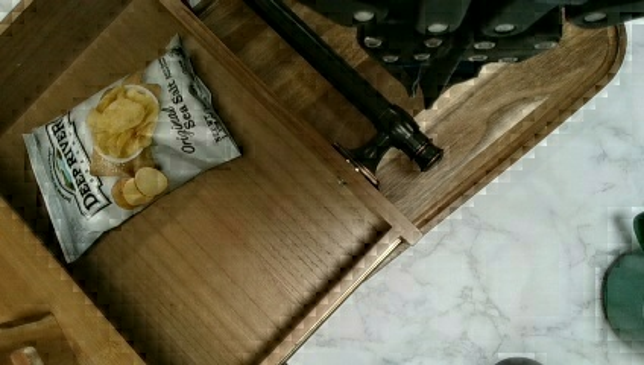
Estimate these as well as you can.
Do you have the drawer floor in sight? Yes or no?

yes

